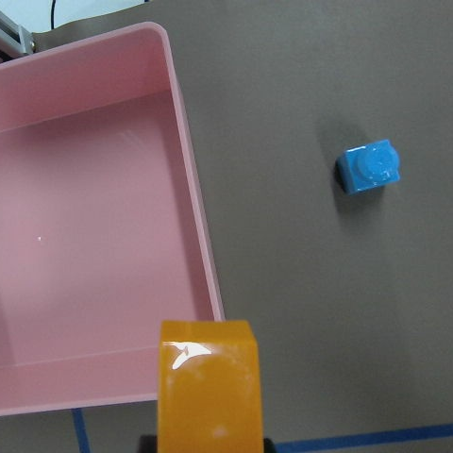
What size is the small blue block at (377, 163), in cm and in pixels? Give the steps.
Real size: about 4.4 cm
Opposite edges: (341, 174), (398, 158)
Size in the image = sqrt((398 - 341)^2 + (174 - 158)^2) = 59 px
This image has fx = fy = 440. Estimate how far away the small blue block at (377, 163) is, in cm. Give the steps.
Depth = focal length * real size / size in the image = 440 * 4.4 / 59 = 32.8 cm
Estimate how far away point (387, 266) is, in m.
0.340
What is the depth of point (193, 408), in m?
0.135
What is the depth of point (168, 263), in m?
0.374
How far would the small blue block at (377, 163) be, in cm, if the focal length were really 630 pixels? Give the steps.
Depth = focal length * real size / size in the image = 630 * 4.4 / 59 = 47.0 cm
